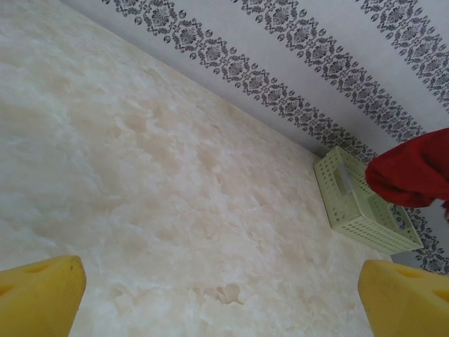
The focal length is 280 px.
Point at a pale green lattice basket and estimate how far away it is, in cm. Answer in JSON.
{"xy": [359, 214], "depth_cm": 57.1}
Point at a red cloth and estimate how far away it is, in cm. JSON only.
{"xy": [409, 175], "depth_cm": 50.8}
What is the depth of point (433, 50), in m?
0.583
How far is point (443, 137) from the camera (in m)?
0.467
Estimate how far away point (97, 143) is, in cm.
35.4
